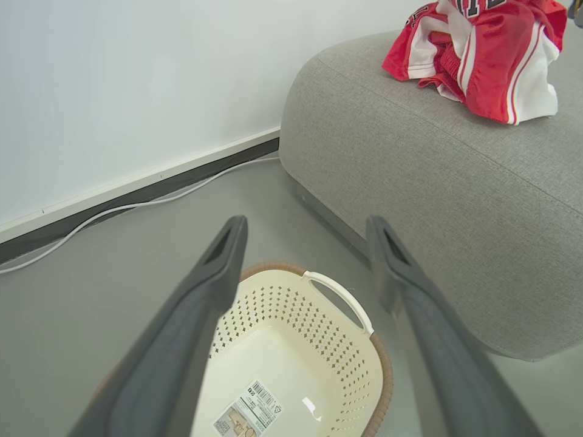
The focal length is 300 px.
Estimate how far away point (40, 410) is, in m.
0.340
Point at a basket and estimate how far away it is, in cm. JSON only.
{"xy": [298, 381], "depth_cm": 41.7}
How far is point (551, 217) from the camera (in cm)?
29.2
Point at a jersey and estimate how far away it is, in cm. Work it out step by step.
Position in the image: (476, 47)
Opposite edges: (392, 47), (549, 64)
Apparent size = √((549 − 392)² + (64 − 47)²) = 158 px
Actual size ≈ 18.2 cm
Depth = focal length × actual size / apparent size = 300 × 18.2 / 158 = 34.6 cm
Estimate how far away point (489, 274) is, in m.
0.341
